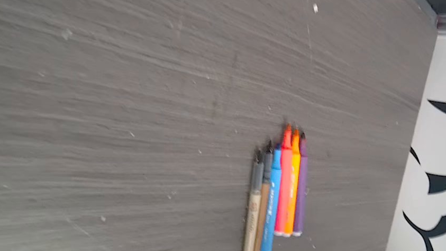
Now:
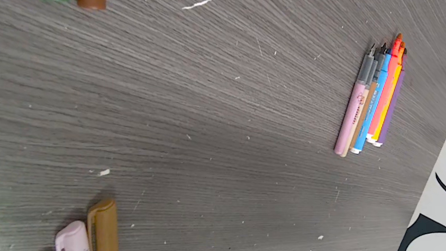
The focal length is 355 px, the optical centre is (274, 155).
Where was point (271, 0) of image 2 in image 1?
[74, 176]
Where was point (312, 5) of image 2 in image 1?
[144, 152]
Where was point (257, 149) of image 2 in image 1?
out of view
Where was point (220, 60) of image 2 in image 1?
out of view
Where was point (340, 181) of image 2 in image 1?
out of view
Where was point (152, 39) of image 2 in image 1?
out of view
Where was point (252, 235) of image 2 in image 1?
out of view
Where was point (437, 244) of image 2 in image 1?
out of view
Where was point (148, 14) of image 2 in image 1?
out of view
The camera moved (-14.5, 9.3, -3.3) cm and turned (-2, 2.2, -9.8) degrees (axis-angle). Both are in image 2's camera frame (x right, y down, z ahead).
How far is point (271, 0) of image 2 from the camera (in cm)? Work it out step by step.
Match in image 1: (74, 176)
Lens distortion: small, but non-square pixels can throw off triangulation
Depth by eye: about 27.4 cm
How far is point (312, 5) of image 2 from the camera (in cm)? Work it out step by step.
Match in image 1: (144, 152)
Lens distortion: small, but non-square pixels can throw off triangulation
Depth by eye: about 31.1 cm
